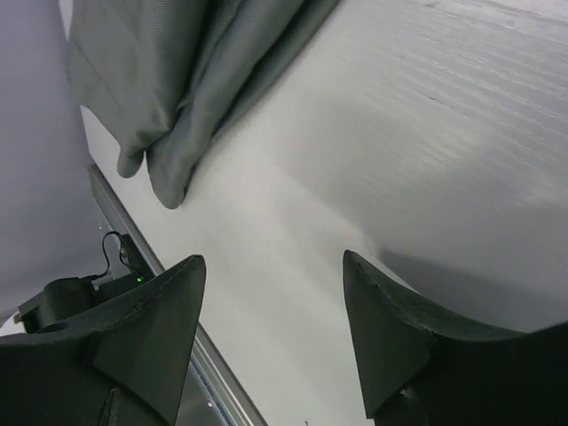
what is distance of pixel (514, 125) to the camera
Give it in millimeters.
98
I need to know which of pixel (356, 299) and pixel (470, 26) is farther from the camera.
pixel (356, 299)
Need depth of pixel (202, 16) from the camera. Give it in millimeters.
183
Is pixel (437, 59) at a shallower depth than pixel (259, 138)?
Yes
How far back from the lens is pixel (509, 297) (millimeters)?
113
